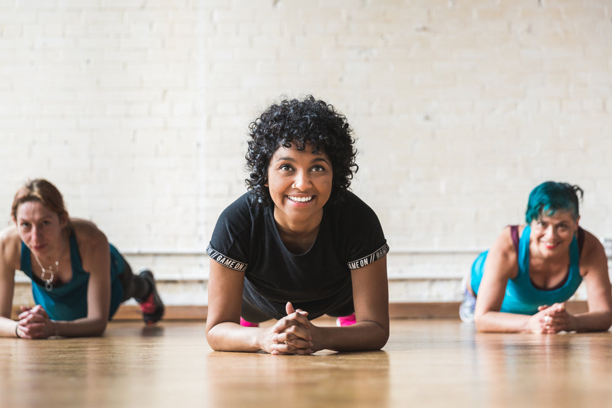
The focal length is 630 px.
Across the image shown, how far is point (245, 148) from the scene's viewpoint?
15.7 feet

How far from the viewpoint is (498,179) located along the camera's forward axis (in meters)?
4.75

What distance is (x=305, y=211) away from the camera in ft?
5.92

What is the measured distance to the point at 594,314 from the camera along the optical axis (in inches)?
108

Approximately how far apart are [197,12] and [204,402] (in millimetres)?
4281

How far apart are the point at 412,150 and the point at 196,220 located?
5.66 ft

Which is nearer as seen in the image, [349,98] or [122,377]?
[122,377]

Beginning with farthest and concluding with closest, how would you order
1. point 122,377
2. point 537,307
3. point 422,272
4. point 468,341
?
point 422,272 → point 537,307 → point 468,341 → point 122,377

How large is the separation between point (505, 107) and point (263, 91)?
72.4 inches

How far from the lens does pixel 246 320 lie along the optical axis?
264cm

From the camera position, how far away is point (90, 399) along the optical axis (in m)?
1.05

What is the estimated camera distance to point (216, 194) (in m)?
4.80

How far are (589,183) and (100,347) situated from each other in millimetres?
3856

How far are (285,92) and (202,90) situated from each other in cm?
63

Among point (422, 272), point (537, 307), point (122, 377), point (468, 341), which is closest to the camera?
point (122, 377)

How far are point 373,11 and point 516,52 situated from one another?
114 centimetres

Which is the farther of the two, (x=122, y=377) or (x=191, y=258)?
(x=191, y=258)

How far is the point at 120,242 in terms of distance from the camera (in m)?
4.80

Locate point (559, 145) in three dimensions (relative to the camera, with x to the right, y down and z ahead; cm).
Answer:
(191, -44, 476)

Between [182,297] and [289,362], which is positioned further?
[182,297]

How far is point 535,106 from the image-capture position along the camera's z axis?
478 centimetres

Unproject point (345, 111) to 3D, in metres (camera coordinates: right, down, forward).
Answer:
(0.30, -0.70, 4.79)

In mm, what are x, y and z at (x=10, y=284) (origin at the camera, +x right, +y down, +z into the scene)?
(-1341, 363, 2863)
